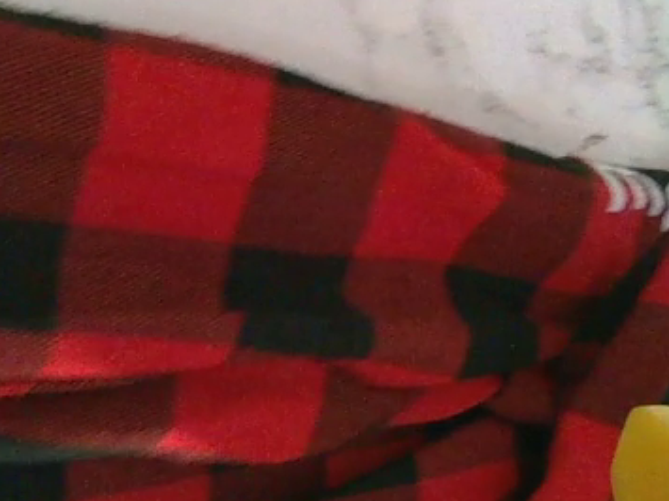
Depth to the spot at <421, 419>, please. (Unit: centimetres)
Roughly 22 centimetres.
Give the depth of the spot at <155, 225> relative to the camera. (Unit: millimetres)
157 millimetres from the camera.
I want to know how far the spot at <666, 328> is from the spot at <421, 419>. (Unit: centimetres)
Roughly 9 centimetres.
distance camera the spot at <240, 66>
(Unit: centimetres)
Around 16 centimetres.
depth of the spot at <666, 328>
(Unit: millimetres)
I'd say 250 millimetres.
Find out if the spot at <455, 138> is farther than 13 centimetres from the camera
Yep
